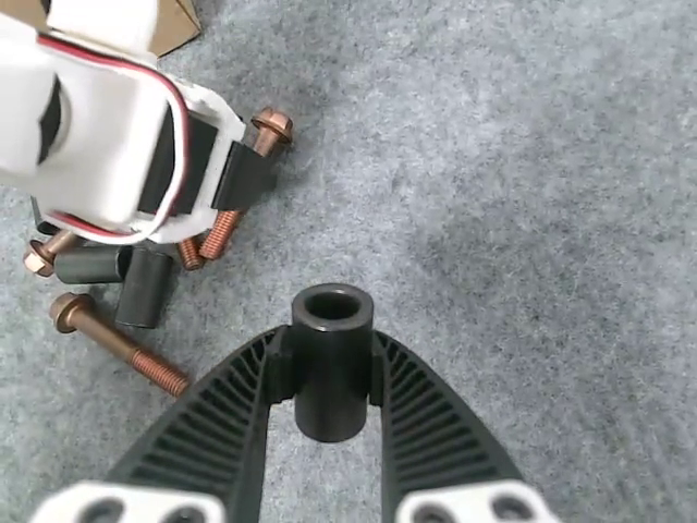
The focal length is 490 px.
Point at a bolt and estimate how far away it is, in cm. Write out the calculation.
Position in the image: (73, 313)
Edges: (54, 302), (184, 375)
Span in pixels = √((184 − 54)² + (375 − 302)²) = 149 px
Real span ≈ 7.0 cm
Depth = focal length × real span ÷ span in pixels = 490 × 7.0 ÷ 149 = 23.0 cm
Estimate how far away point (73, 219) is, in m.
0.15
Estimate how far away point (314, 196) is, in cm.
22.9
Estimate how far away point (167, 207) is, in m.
0.15
